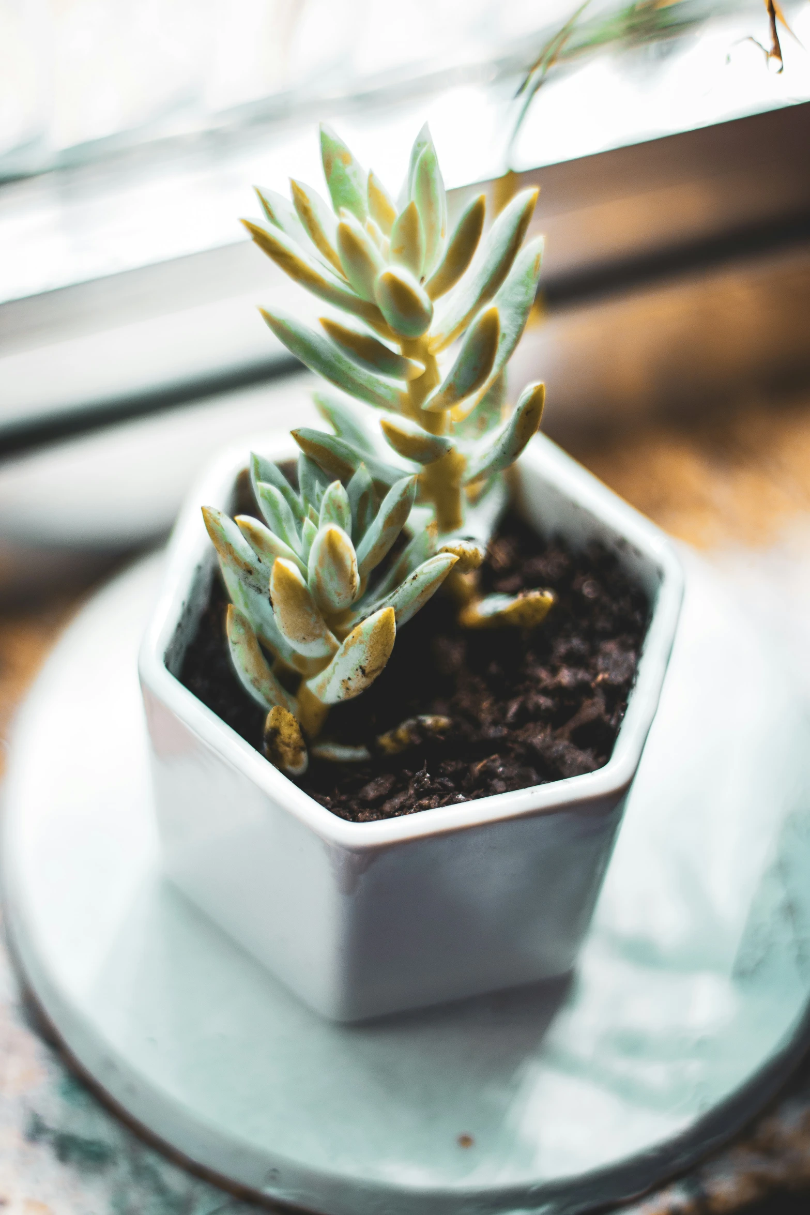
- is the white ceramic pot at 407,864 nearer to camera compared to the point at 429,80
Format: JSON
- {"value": true}
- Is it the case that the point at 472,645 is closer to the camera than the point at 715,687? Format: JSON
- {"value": true}
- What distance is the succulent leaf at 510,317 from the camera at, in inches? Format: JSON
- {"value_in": 8.6}
